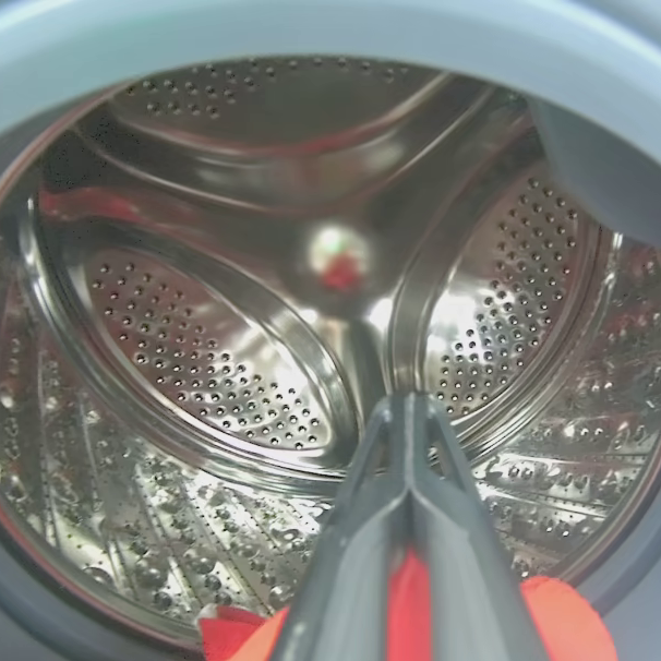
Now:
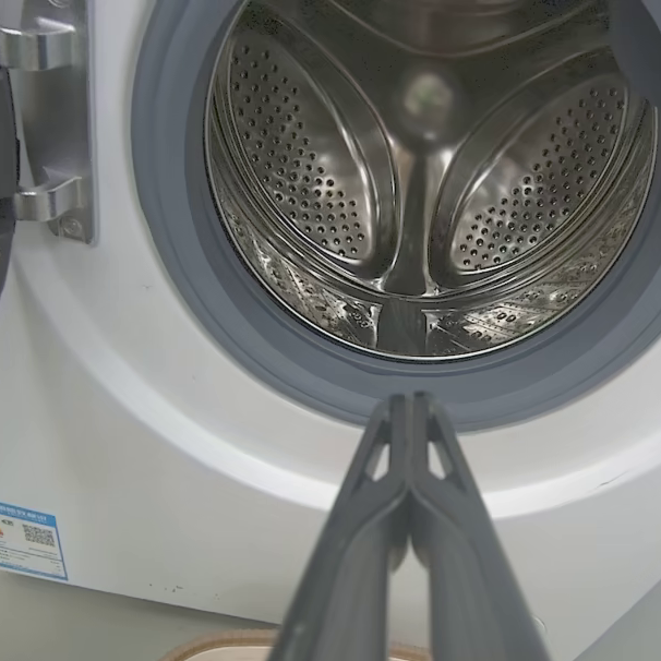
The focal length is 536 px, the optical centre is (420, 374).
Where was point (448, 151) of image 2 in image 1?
[384, 300]
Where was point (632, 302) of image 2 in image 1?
out of view
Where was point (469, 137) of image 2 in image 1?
[405, 278]
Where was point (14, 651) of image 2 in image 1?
out of view
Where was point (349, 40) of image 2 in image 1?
[220, 221]
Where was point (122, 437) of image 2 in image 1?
out of view
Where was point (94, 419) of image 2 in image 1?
out of view
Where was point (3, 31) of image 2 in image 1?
out of view
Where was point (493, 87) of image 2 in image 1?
[411, 216]
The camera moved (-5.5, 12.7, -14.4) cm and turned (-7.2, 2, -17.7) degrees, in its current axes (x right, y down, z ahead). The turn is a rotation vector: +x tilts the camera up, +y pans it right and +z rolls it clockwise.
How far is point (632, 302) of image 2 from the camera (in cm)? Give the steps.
Match in image 1: out of view, so can't triangulate
Estimated depth ≈ 34.3 cm
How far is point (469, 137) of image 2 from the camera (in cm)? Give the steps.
Match in image 1: (405, 278)
Lens distortion: small
With the camera's turn undone = (405, 278) rotated by (7.2, -2, 17.7) degrees = (427, 205)
Shift in y = 205 − 137 = 68 px
Pixels from centre = 205 − 374 = -169 px
Depth = (focal length × move down − pixels from centre × move ahead) / shift = (536 × 12.7 − (-169) × (-14.4)) / 68 = (6807.2 − 2433.6) / 68 = 4373.6 / 68 = 64.3 cm
